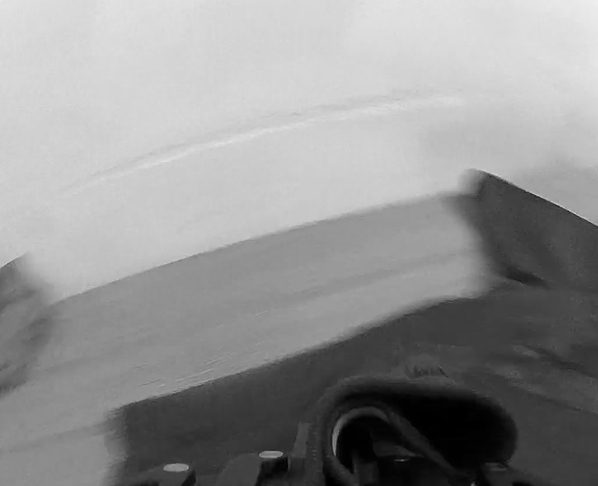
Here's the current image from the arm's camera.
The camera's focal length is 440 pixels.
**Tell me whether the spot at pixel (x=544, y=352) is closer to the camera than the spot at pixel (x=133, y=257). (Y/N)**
Y

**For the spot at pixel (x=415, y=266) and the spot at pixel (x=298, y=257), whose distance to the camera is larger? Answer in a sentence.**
Of the spot at pixel (x=415, y=266) and the spot at pixel (x=298, y=257), the one farther from the camera is the spot at pixel (x=298, y=257).

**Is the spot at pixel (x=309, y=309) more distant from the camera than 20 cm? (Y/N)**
Y

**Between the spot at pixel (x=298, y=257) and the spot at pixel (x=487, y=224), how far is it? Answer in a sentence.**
A string stretched from the spot at pixel (x=487, y=224) to the spot at pixel (x=298, y=257) would measure 23.8 cm.

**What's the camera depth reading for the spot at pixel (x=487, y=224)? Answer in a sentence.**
The spot at pixel (x=487, y=224) appears at a camera distance of 49.6 cm.

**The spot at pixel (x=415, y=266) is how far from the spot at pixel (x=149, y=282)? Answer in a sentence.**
The spot at pixel (x=415, y=266) lies at a distance from the spot at pixel (x=149, y=282) of about 35.8 cm.

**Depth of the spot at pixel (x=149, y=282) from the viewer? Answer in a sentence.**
The spot at pixel (x=149, y=282) lies at roughly 59.0 cm from the camera.

